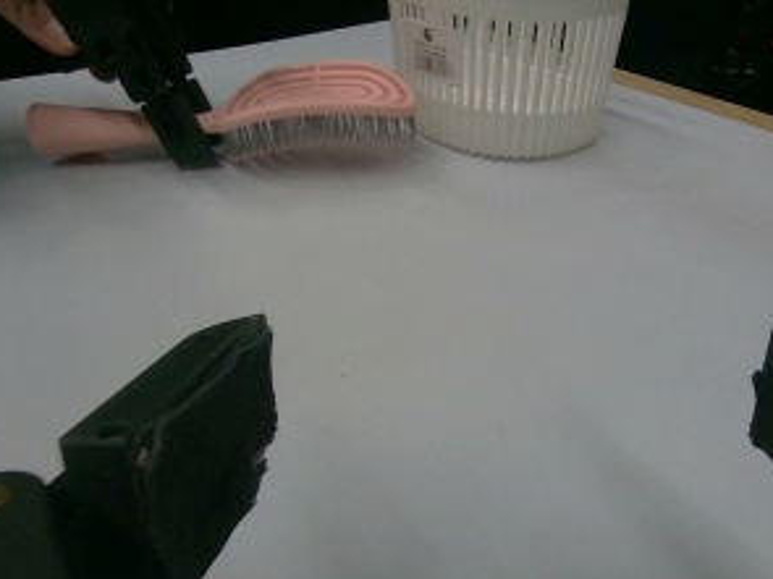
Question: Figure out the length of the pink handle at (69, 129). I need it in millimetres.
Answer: ~68 millimetres

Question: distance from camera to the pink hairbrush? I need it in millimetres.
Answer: ~316 millimetres

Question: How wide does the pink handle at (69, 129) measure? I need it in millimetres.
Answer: ~24 millimetres

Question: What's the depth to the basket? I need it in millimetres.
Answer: ~322 millimetres

